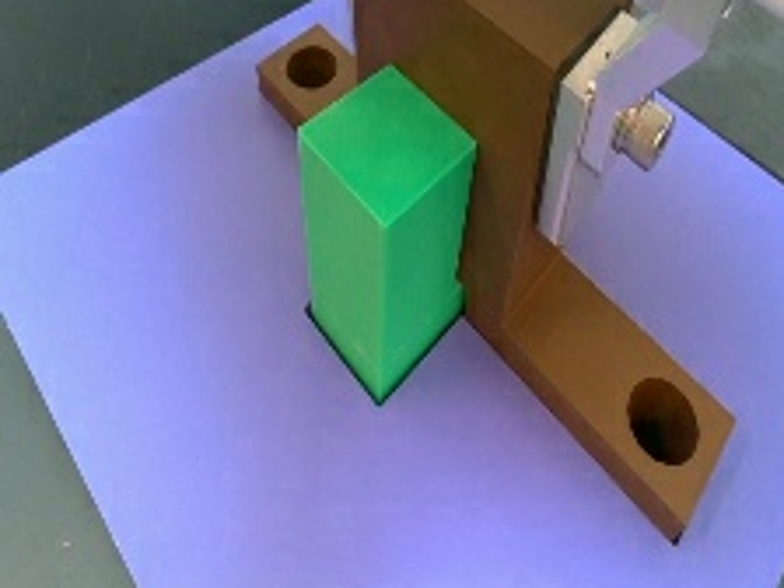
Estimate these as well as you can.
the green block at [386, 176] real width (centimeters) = 3.9
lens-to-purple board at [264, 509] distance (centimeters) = 13.4
